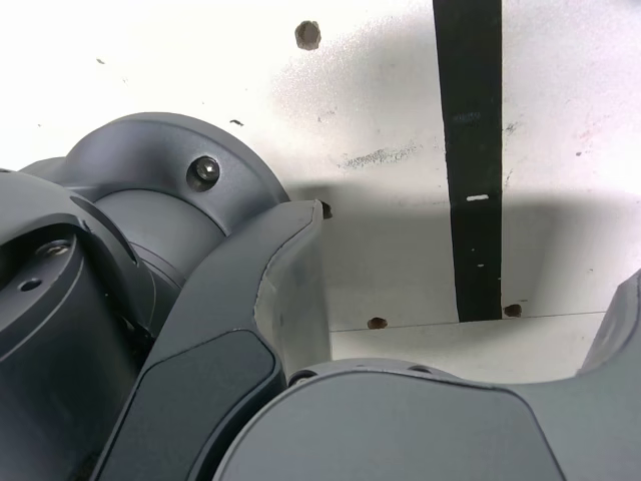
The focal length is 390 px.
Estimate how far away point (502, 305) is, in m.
0.18
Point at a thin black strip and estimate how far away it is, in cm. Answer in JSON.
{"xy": [472, 159], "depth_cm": 14.6}
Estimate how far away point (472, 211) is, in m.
0.16
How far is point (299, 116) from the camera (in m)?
0.14
